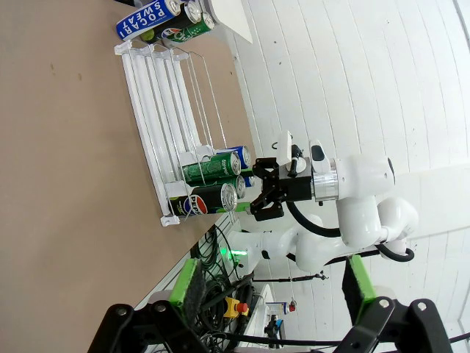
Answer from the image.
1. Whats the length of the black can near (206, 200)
Maybe 134 mm.
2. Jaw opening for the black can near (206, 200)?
Maybe 50 mm.
